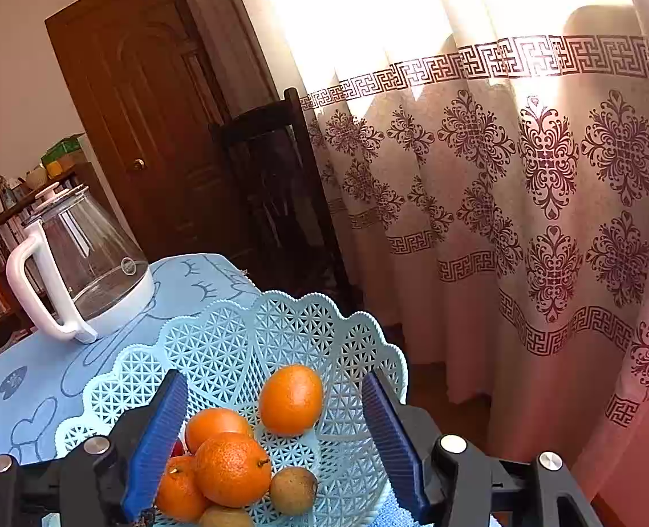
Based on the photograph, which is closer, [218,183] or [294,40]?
[294,40]

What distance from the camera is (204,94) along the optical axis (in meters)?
1.740

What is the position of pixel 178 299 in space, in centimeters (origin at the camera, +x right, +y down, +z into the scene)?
(-17.7, 4.3, 39.9)

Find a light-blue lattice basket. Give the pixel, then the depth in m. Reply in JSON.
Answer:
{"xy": [230, 336], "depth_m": 0.251}

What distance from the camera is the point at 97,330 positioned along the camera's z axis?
1.217 feet

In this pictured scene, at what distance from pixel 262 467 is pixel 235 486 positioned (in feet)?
0.053

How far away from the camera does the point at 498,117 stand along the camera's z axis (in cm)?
41.2

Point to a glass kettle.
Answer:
[82, 262]

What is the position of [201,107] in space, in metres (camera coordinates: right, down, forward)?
(-0.665, -0.899, 1.757)

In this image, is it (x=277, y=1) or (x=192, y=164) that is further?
(x=192, y=164)

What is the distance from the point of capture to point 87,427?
0.578 feet

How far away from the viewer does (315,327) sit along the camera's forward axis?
22.8cm

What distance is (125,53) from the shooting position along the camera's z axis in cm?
148.3

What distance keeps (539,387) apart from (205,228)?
1871 millimetres

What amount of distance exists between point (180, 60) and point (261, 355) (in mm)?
1991

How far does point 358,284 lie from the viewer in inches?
51.23

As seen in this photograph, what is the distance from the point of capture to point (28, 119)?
1335 mm

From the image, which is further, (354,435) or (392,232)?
(392,232)

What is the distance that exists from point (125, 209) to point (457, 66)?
72.91 inches
